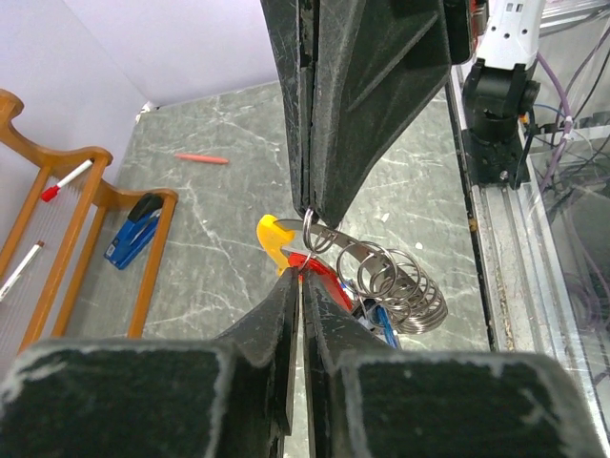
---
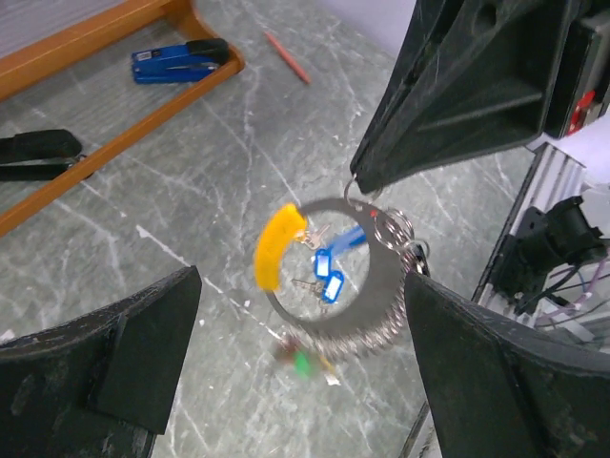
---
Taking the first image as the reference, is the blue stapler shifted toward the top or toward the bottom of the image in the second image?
toward the top

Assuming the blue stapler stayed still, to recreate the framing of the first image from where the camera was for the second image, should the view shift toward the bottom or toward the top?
toward the top

